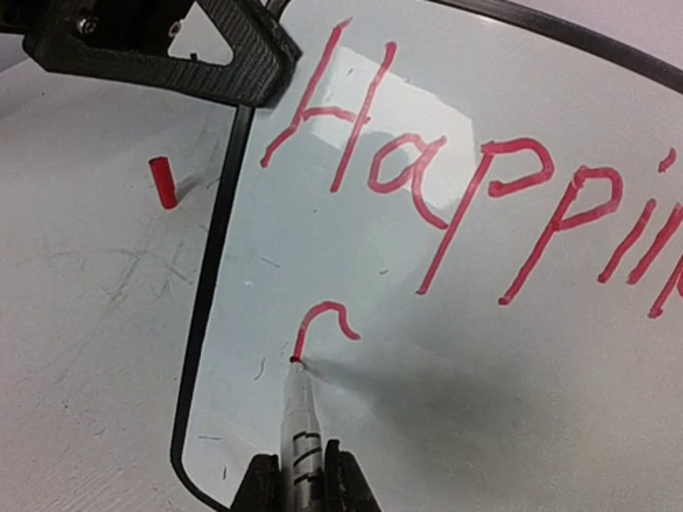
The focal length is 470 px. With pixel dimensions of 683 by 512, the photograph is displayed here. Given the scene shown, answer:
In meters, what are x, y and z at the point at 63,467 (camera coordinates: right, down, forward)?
(-0.141, 0.112, 0.198)

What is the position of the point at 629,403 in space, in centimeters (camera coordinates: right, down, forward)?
(8.1, 4.2, 11.2)

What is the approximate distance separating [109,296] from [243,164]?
0.177 meters

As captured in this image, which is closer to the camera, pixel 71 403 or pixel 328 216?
pixel 328 216

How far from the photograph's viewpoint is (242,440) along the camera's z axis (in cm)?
16.2

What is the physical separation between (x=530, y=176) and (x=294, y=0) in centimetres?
7.8

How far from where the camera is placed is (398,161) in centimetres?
11.9

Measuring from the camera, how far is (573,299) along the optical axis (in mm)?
112

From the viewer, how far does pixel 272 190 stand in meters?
0.133

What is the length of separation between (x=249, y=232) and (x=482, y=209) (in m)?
0.068

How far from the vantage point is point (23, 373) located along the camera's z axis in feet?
0.734

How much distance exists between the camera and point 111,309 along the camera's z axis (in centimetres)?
25.6

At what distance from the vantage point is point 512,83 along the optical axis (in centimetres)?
10.4

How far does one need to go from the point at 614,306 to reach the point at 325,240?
0.264ft

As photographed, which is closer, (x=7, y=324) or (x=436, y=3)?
(x=436, y=3)

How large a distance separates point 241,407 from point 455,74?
5.01 inches

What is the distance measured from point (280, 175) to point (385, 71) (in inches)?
1.62

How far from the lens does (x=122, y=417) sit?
0.219 meters

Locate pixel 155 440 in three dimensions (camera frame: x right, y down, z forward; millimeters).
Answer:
(-93, 95, 215)

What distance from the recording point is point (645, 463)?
0.372 feet

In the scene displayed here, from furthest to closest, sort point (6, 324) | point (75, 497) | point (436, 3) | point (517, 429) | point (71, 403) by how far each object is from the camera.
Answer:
point (6, 324) > point (71, 403) > point (75, 497) > point (517, 429) > point (436, 3)

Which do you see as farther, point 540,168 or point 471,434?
point 471,434

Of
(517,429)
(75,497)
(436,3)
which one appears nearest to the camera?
(436,3)
